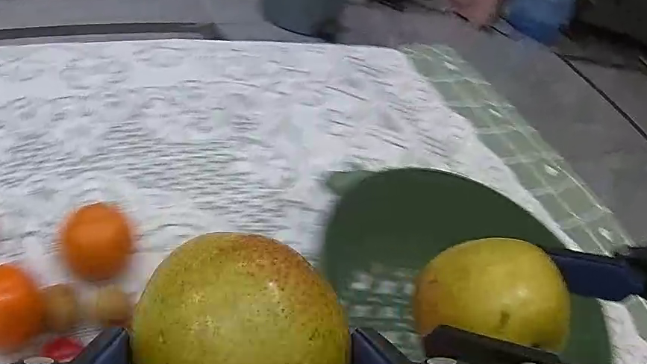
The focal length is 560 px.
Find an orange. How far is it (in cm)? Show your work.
Position in the image: (94, 236)
Opposite edges: (84, 206), (108, 278)
Apparent size = √((108 − 84)² + (278 − 206)²) = 76 px
Real size ≈ 4.5 cm
Depth = focal length × real size / apparent size = 560 × 4.5 / 76 = 33.2 cm
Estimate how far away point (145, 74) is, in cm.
50.6
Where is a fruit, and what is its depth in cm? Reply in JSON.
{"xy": [239, 338], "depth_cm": 12.7}
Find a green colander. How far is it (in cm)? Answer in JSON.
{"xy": [392, 220], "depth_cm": 35.9}
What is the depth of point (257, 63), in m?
0.57
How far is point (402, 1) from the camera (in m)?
1.91
